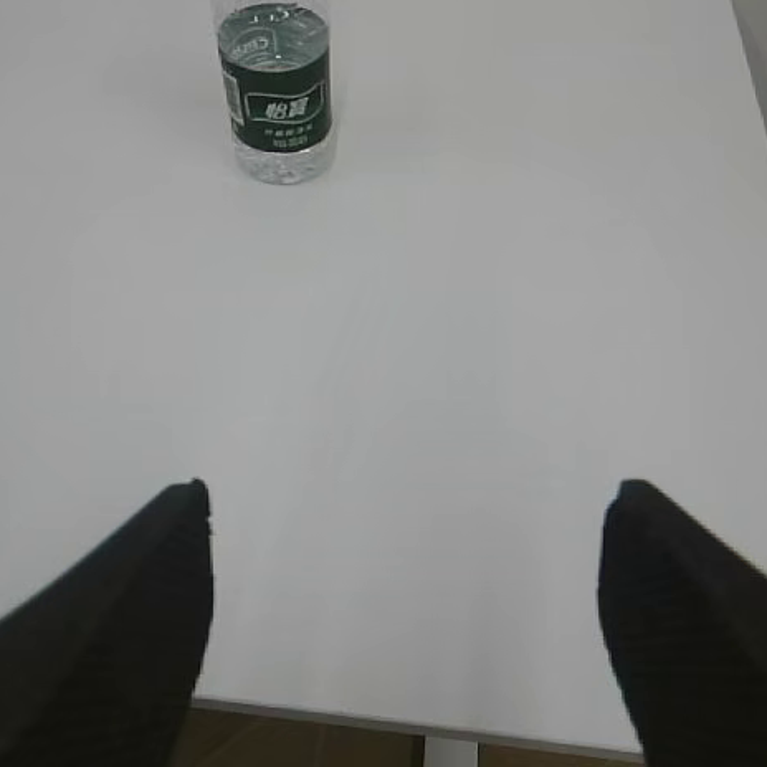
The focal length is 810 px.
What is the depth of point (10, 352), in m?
0.397
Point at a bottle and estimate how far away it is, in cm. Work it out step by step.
Pixel: (271, 30)
Opposite edges: (224, 80), (329, 75)
Span in pixels = √((329 - 224)² + (80 - 75)²) = 105 px
True span ≈ 5.6 cm
Distance from the camera = focal length × true span / span in pixels = 810 × 5.6 / 105 = 43.2 cm
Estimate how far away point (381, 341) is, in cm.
42.3
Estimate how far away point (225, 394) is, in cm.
39.4
